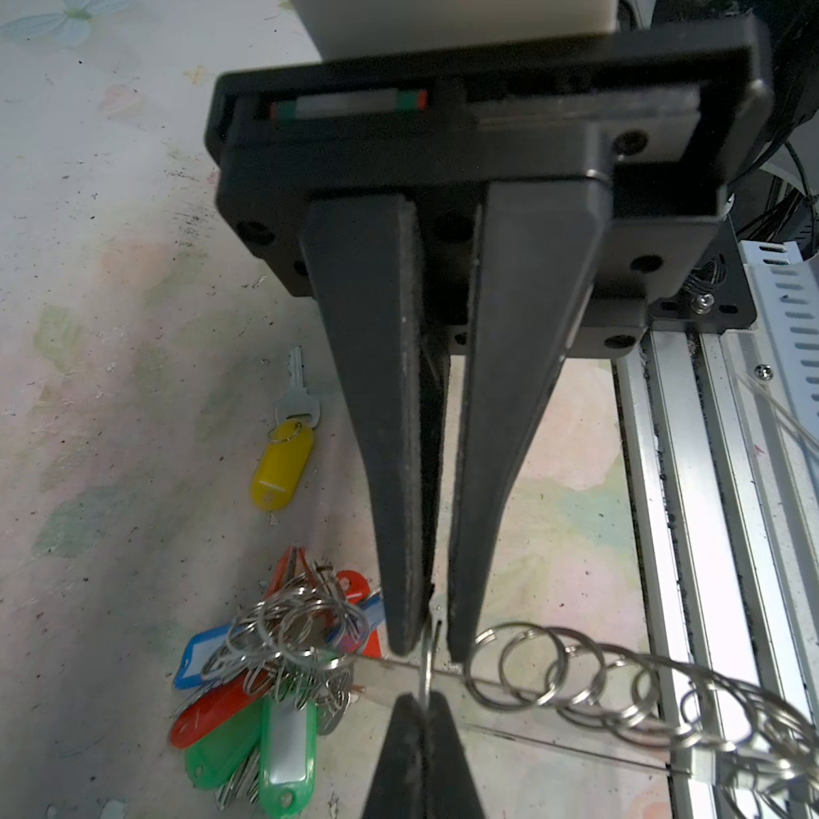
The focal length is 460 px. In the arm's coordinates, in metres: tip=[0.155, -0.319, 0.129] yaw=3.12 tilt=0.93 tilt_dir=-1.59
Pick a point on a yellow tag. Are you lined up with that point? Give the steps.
Yellow tag: at (283, 464)
Where the gripper would land if lowered vertically: (411, 703)
Gap right in the image ≈ -0.067 m
Gap up in the image ≈ 0.105 m
Image right, in the arm's axes = (cos(yaw), sin(yaw)) = (cos(3.12), sin(3.12)) = (-1.000, 0.022)
Image up, in the arm's axes = (-sin(yaw), cos(yaw)) = (-0.022, -1.000)
Move = gap right × image right + gap up × image up = -0.067 × (-1.000, 0.022) + 0.105 × (-0.022, -1.000) = (0.065, -0.106) m
Target = tip + move = (0.155, -0.319) + (0.065, -0.106) = (0.220, -0.425) m
Length of the move = √(0.065² + (-0.106)²) = 0.124 m
Lined up (within 0.02 m)? 0.124 ≥ 0.02, so no
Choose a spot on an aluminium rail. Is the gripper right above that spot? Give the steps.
Aluminium rail: at (702, 496)
Where the gripper would land if lowered vertically: (411, 703)
Gap right in the image ≈ 0.154 m
Gap up in the image ≈ 0.089 m
Image right, in the arm's axes = (cos(yaw), sin(yaw)) = (cos(3.12), sin(3.12)) = (-1.000, 0.022)
Image up, in the arm's axes = (-sin(yaw), cos(yaw)) = (-0.022, -1.000)
Move = gap right × image right + gap up × image up = 0.154 × (-1.000, 0.022) + 0.089 × (-0.022, -1.000) = (-0.156, -0.086) m
Target = tip + move = (0.155, -0.319) + (-0.156, -0.086) = (-0.001, -0.405) m
Length of the move = √((-0.156)² + (-0.086)²) = 0.178 m
Lined up (within 0.02 m)? 0.178 ≥ 0.02, so no
